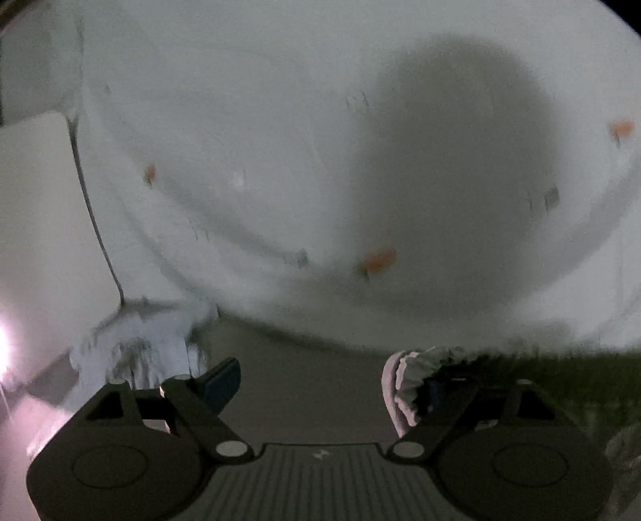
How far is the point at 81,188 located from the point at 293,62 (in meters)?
0.594

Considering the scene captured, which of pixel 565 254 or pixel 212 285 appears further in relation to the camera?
pixel 212 285

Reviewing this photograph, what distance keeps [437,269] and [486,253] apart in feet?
0.256

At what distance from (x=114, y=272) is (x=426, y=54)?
809 mm

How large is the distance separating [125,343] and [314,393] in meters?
0.356

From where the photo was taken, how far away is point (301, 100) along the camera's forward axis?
0.357 meters

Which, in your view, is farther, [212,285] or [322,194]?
[212,285]

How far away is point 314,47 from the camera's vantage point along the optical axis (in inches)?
12.55

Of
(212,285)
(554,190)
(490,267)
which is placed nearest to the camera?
(554,190)

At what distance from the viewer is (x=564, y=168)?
0.272 m

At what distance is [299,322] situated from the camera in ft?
1.686

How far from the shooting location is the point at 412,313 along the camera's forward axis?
46.7 centimetres

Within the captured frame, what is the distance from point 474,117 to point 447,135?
47mm

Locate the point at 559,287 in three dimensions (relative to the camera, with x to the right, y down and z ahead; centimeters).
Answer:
(37.3, 0.2, 35.8)

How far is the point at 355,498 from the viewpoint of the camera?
0.152 feet

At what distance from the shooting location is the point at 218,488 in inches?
1.85

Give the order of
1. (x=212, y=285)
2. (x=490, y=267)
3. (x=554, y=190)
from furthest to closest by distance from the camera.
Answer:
(x=212, y=285) > (x=490, y=267) > (x=554, y=190)

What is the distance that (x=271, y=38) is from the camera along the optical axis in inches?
12.86

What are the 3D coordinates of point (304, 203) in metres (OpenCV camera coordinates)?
(-0.023, -0.117, 0.414)

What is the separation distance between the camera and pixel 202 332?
55.6 centimetres

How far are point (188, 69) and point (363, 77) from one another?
30.5 cm

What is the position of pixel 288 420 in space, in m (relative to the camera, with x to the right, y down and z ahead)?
(-0.044, 0.184, 0.386)
